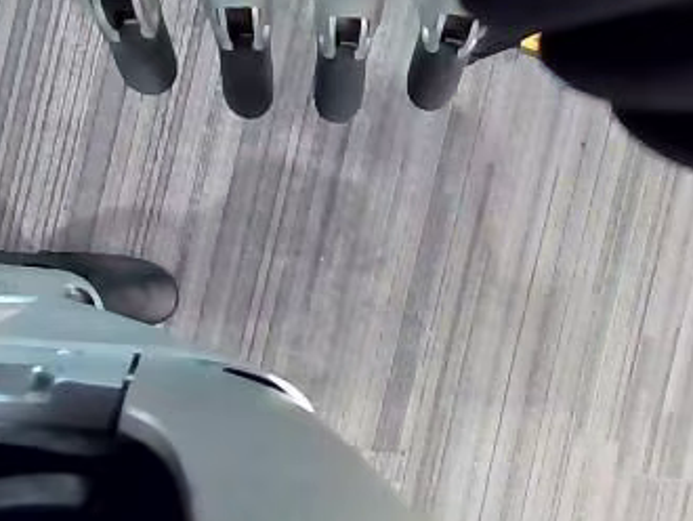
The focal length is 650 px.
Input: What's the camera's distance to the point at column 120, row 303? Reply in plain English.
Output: 56.4 cm from the camera.
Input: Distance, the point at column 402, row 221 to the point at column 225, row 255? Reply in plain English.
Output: About 19.6 cm apart.
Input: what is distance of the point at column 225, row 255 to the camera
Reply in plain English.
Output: It's roughly 64.2 cm from the lens.
